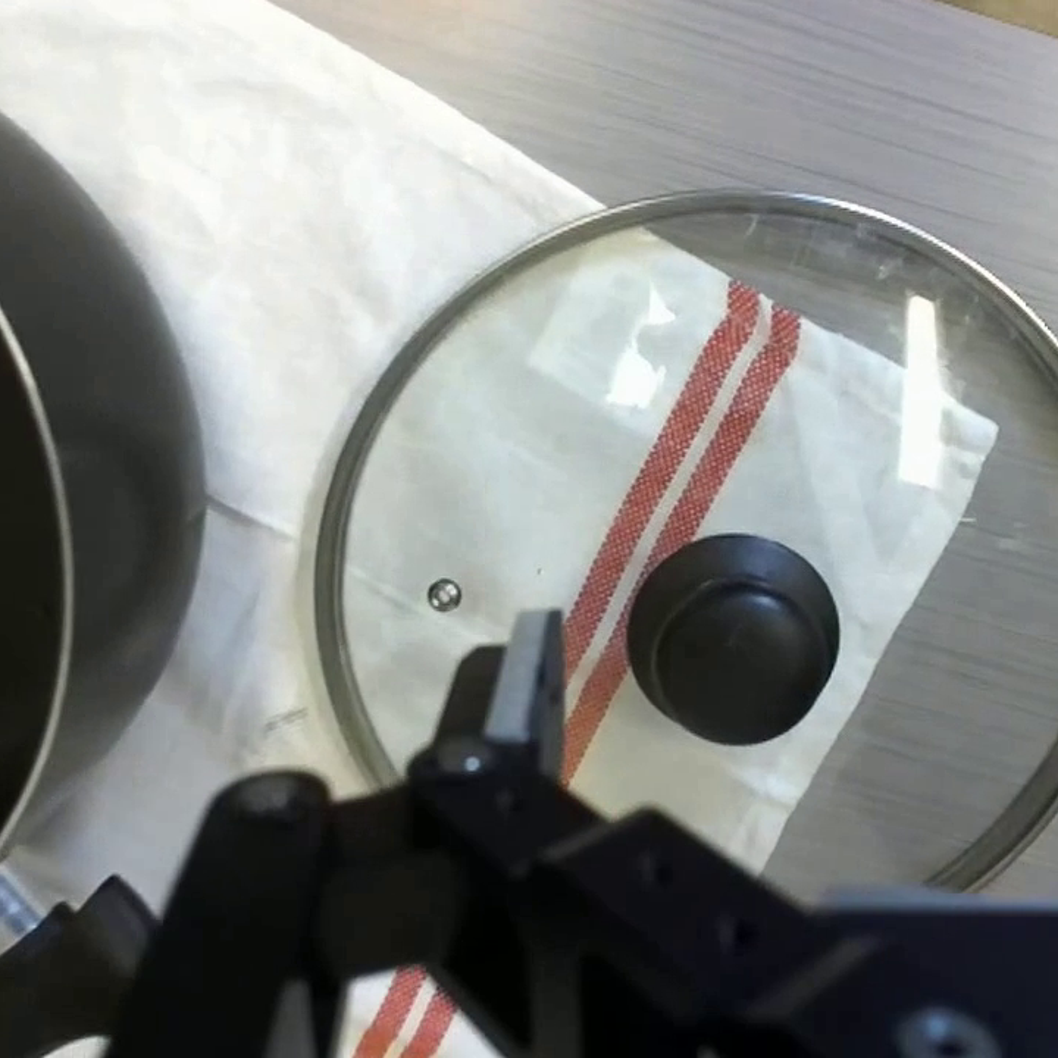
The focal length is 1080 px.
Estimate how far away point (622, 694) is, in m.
0.34
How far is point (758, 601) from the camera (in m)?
0.28
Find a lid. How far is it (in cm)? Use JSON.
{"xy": [731, 435], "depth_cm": 32.4}
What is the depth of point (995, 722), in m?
0.34
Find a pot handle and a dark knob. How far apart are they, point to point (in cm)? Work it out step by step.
Pot handle: pixel (38, 1001), depth ~ 24.7 cm
Dark knob: pixel (731, 612), depth ~ 28.0 cm
Offset across the image ~ 18.2 cm
Depth offset = 28.0 - 24.7 = 3.3 cm
Straight-line distance = sqrt(offset across the image**2 + depth offset**2) = sqrt(18.2**2 + 3.3**2) = 18.5 cm
